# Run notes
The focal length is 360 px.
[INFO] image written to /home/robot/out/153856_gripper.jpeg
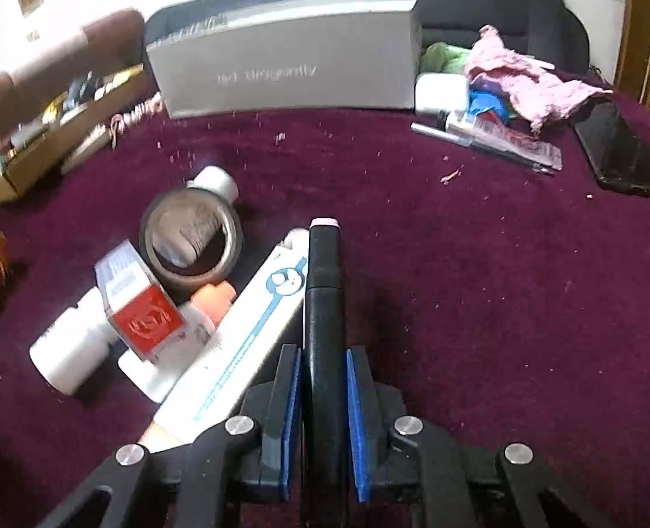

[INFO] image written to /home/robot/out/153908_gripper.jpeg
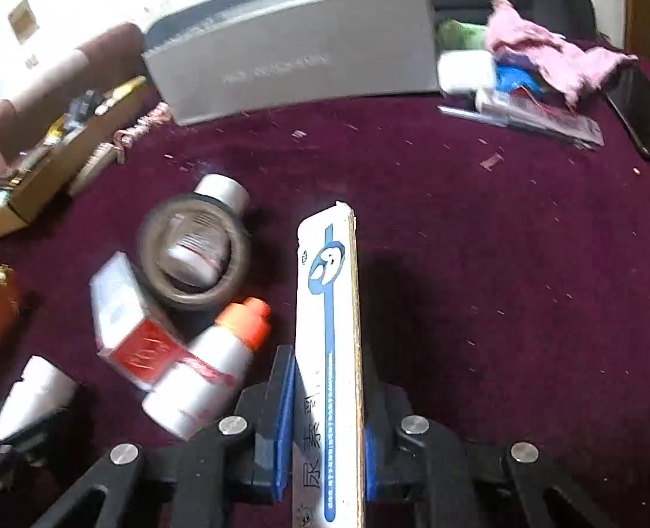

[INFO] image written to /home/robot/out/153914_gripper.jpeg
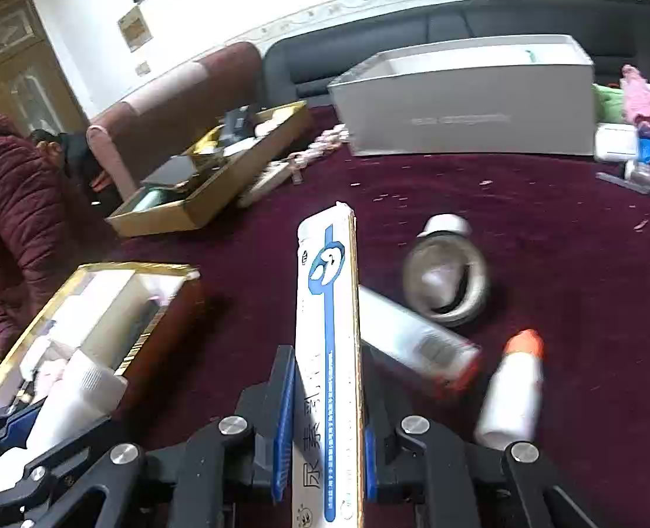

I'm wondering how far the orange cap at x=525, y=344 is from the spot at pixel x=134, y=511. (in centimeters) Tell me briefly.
Just about 19.1 centimeters.

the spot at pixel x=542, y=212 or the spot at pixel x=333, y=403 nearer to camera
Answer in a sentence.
The spot at pixel x=333, y=403 is in front.

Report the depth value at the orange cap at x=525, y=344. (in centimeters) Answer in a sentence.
The orange cap at x=525, y=344 sits about 17.2 centimeters away.

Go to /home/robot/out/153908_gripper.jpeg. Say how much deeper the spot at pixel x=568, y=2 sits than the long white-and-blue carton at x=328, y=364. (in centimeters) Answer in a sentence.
I'd say 69.8 centimeters.

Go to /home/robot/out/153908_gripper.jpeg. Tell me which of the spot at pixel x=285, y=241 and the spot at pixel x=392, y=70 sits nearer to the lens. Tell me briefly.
The spot at pixel x=285, y=241, by the look of it.

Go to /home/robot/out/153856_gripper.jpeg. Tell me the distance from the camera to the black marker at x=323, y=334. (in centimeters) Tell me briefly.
Roughly 12.0 centimeters from the viewpoint.

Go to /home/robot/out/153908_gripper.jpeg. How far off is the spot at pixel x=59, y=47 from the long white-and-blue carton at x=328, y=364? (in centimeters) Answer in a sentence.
They're about 257.7 centimeters apart.

